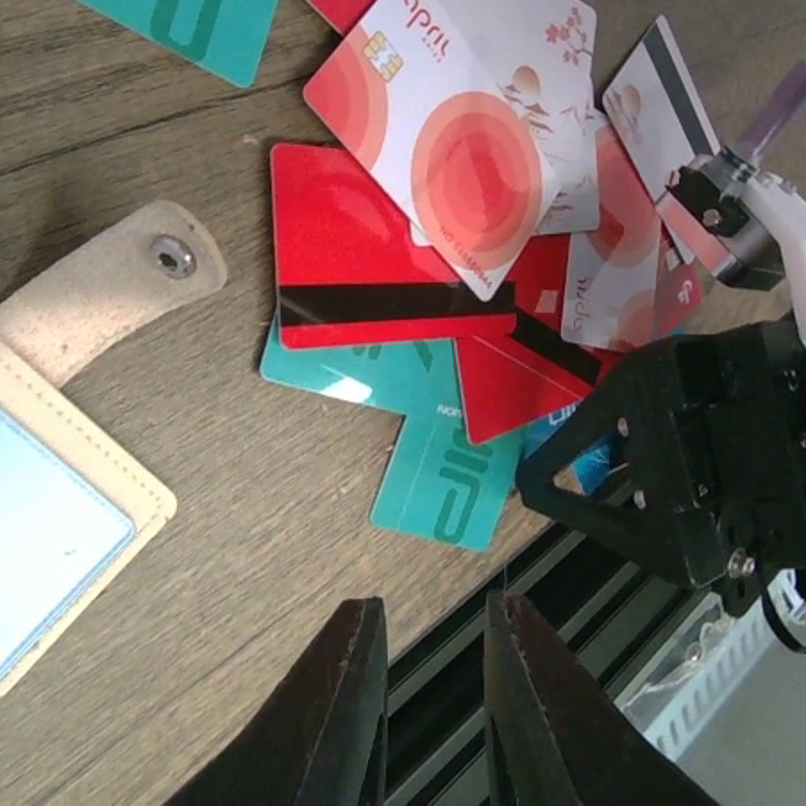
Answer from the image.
In a frame centered on the white VIP card at (408, 95) with image x pointing right, is the x coordinate of the teal card at (204, 2) positive or negative? negative
To lose sight of the teal card at (204, 2) as quickly as possible by panning, which way should the camera go, left or right? right
